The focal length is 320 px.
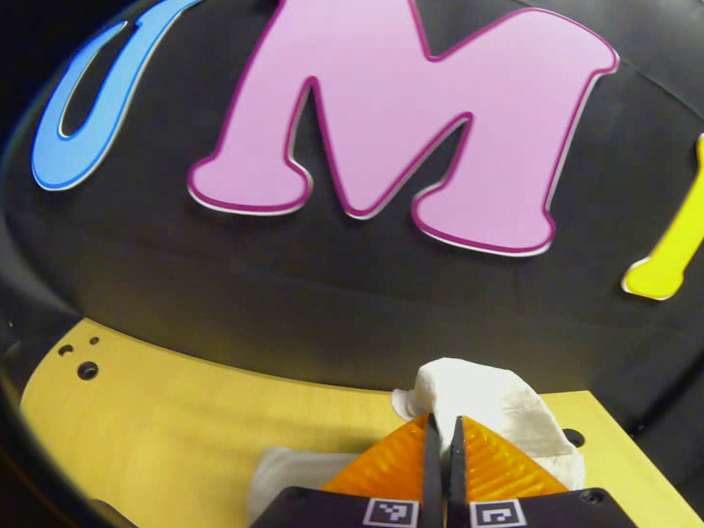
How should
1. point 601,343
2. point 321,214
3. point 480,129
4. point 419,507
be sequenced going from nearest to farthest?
1. point 419,507
2. point 480,129
3. point 321,214
4. point 601,343

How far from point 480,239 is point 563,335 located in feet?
0.761

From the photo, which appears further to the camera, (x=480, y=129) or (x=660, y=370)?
(x=660, y=370)

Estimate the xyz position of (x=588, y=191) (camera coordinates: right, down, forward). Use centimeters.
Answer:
(23.4, -9.2, 24.2)

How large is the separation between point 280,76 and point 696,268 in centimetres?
62.4

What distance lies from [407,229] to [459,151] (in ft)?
0.314

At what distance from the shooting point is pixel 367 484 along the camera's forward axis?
2.93 inches

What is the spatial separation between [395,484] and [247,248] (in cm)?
28.3

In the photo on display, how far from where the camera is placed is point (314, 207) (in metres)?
0.282

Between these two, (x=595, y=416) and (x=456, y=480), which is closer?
(x=456, y=480)

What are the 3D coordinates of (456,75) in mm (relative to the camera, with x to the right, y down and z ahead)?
(71, -182, 205)

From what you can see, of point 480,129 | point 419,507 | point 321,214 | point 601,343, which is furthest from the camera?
point 601,343

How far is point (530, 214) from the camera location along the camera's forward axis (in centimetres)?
26.4

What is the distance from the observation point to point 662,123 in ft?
0.584

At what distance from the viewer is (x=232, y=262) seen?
1.060 ft

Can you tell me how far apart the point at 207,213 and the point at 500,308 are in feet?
1.144

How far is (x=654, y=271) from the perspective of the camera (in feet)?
0.898

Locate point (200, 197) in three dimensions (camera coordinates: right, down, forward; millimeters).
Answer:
(-154, -73, 276)

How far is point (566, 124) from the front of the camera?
8.24 inches

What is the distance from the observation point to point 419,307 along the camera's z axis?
0.343 meters

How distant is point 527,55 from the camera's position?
0.597ft

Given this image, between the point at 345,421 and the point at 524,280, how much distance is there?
346 mm
